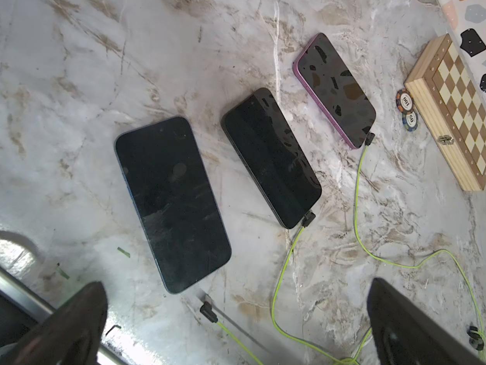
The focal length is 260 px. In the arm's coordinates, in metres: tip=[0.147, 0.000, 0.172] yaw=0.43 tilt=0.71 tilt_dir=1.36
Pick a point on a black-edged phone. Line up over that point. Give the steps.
Black-edged phone: at (269, 157)
Spot straight below the gripper: (157, 219)
Error right in the image ≈ 0.121 m
Error up in the image ≈ 0.053 m
Image right, in the arm's axes = (cos(yaw), sin(yaw)) = (cos(0.43), sin(0.43)) = (0.909, 0.417)
Image up, in the arm's axes = (-sin(yaw), cos(yaw)) = (-0.417, 0.909)
Move = error right × image right + error up × image up = 0.121 × (0.909, 0.417) + 0.053 × (-0.417, 0.909) = (0.088, 0.099) m
Target = tip + move = (0.147, 0.000) + (0.088, 0.099) = (0.235, 0.099) m
Distance to move = √(0.088² + 0.099²) = 0.132 m
Lined up before moving (within 0.02 m)? 0.132 ≥ 0.02, so no
